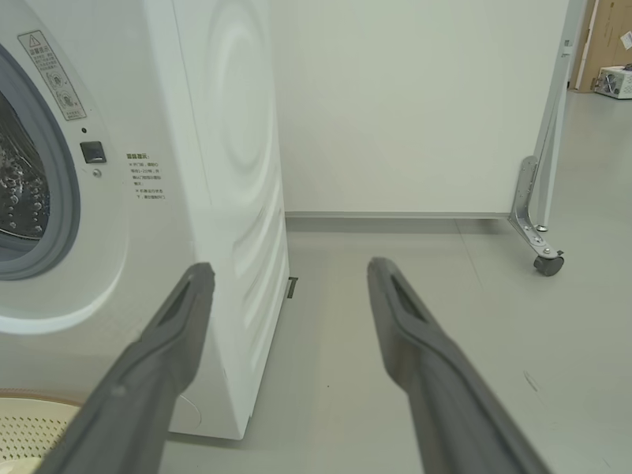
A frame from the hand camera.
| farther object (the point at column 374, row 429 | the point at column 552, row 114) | The point at column 552, row 114 |
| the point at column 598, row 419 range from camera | 622 mm |
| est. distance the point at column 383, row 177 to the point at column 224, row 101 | 645 mm |
